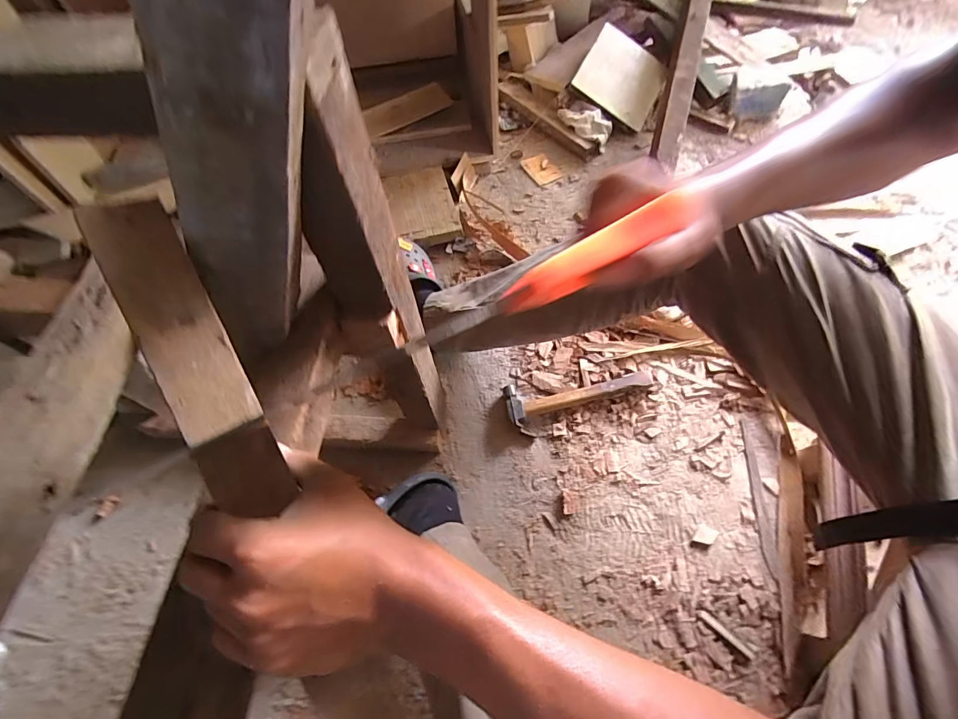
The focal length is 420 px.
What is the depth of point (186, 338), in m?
0.213
